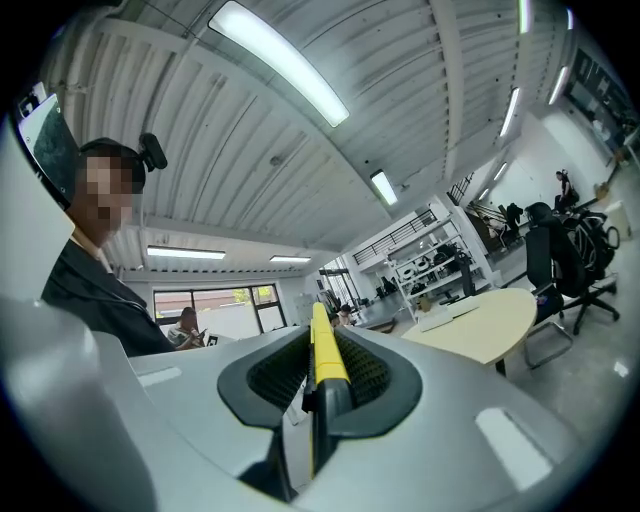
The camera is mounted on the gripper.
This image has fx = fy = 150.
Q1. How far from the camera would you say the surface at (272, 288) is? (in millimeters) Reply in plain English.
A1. The surface at (272, 288) lies at roughly 5239mm from the camera.

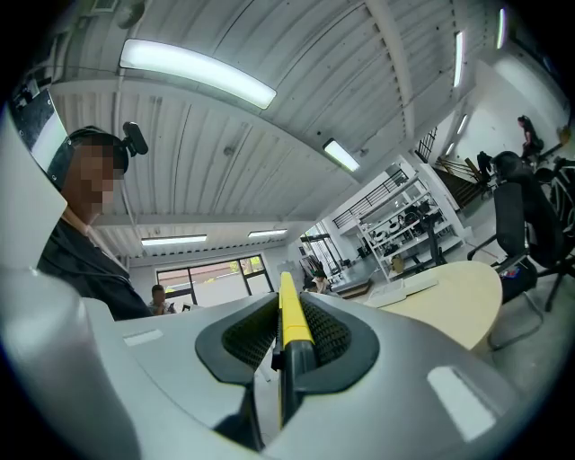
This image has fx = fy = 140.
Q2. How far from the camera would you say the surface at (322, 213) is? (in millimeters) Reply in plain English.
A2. The surface at (322, 213) lies at roughly 4796mm from the camera.

